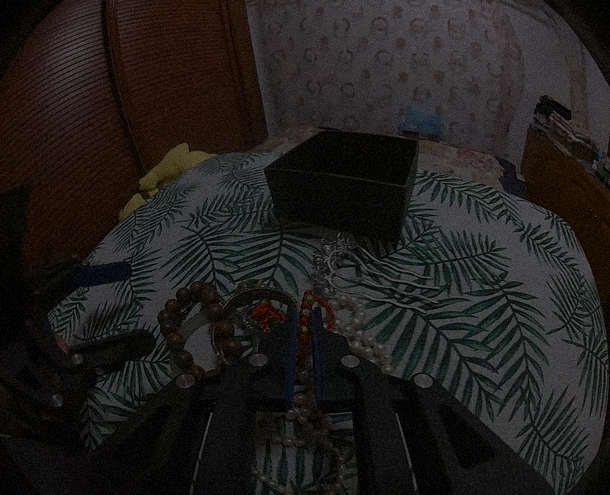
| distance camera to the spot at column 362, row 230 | 199 millimetres |
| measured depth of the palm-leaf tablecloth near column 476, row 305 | 137 millimetres |
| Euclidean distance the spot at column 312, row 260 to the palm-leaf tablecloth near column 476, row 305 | 138 millimetres |
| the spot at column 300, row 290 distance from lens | 175 millimetres |
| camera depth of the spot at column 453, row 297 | 146 millimetres |
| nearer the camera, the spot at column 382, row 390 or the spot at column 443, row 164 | the spot at column 382, row 390 |
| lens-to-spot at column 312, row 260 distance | 194 millimetres |
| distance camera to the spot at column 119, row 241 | 277 millimetres |
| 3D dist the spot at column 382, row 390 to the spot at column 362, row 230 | 155 millimetres |
